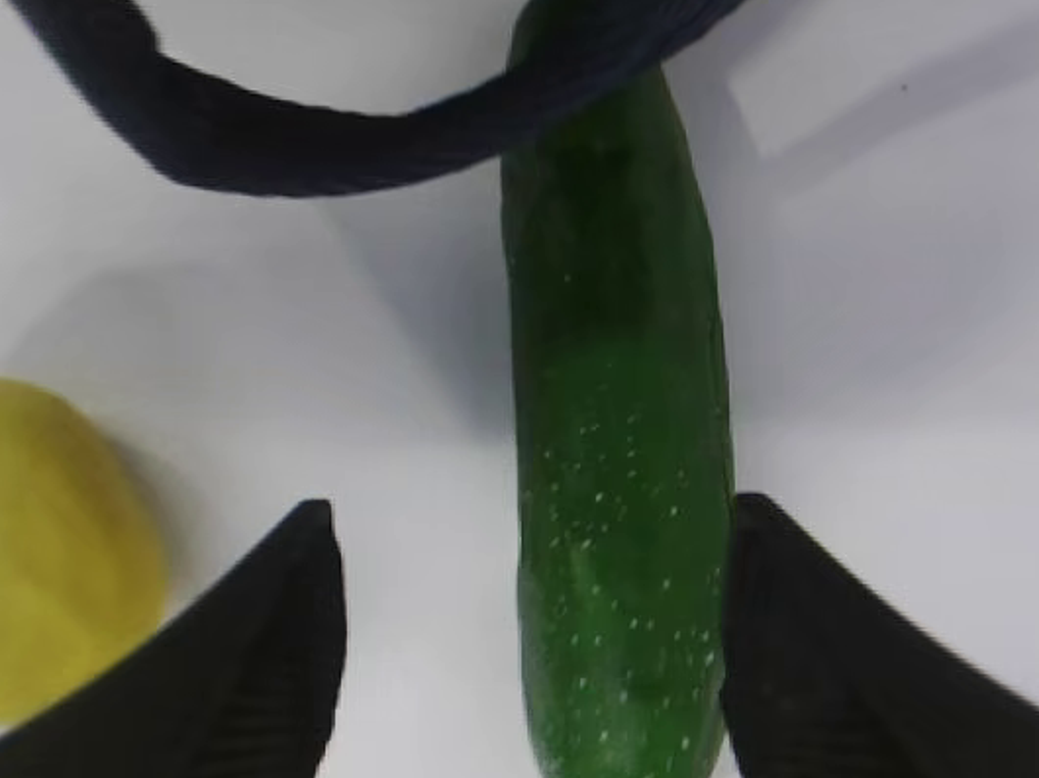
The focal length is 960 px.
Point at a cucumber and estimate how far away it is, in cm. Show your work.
Position in the image: (618, 347)
Edge pixels: (518, 461), (731, 452)
Apparent size = √((731 − 518)² + (461 − 452)²) = 213 px
True size ≈ 4.6 cm
Distance from the camera = focal length × true size ÷ apparent size = 960 × 4.6 ÷ 213 = 20.7 cm
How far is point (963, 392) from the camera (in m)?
0.24
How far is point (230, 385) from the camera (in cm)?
23.1
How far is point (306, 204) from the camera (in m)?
0.23
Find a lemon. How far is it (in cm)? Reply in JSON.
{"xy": [8, 583], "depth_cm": 18.8}
